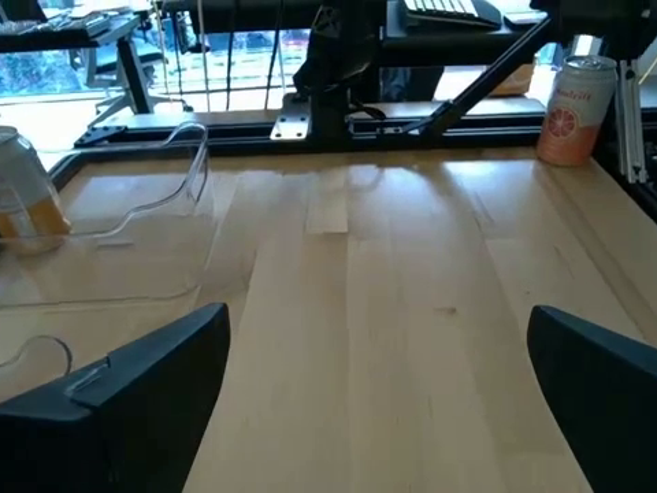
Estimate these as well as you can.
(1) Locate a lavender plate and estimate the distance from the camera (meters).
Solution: No lavender plate in view
